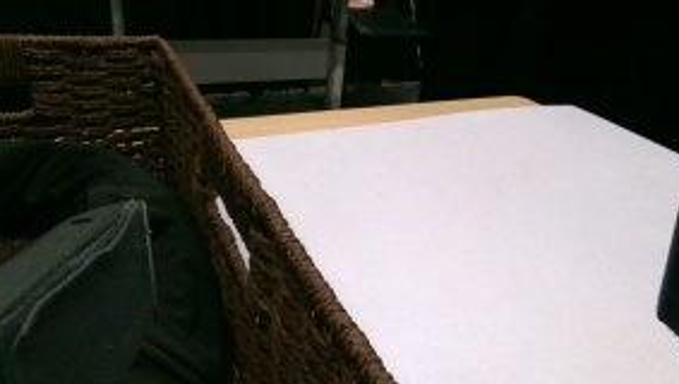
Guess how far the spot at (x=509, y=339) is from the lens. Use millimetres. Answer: 315 millimeters
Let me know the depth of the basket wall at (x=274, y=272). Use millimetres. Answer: 189 millimeters
